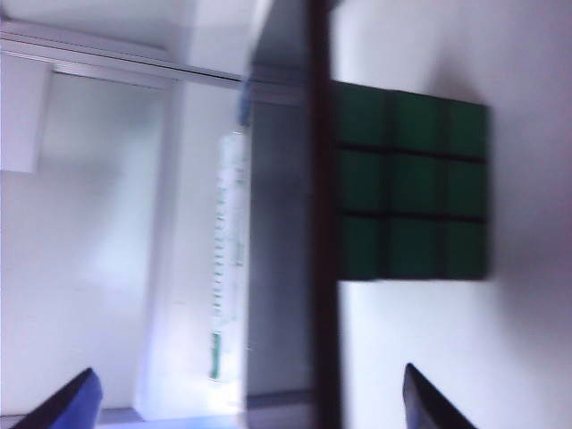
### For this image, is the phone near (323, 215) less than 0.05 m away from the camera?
no

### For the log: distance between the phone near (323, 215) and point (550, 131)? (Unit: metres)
Roughly 0.072 m.

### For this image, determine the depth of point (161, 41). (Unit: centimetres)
Roughly 65.5 cm.

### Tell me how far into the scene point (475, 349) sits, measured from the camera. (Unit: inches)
Point (475, 349) sits about 5.4 in away.

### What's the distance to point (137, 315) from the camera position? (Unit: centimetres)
65.9 cm or so.

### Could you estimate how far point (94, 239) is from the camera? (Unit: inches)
Around 25.8 in.

